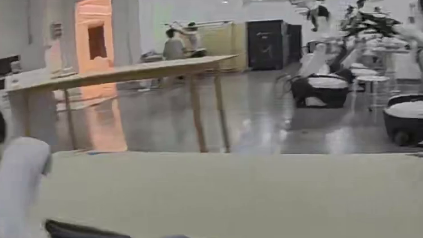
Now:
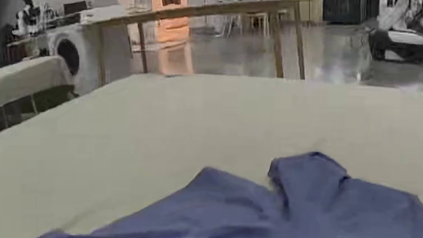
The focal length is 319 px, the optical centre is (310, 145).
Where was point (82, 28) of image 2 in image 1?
[8, 95]
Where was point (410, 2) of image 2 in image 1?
[329, 47]
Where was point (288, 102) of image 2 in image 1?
[199, 182]
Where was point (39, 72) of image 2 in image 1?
out of view
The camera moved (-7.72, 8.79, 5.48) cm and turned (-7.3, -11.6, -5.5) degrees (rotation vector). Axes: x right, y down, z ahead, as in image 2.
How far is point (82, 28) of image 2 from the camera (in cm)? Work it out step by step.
Match in image 1: (8, 95)
Lens distortion: too large to triangulate
Estimated depth ≈ 206.1 cm
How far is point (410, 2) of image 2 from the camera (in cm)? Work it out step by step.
Match in image 1: (329, 47)
Lens distortion: too large to triangulate
Estimated depth ≈ 338.1 cm
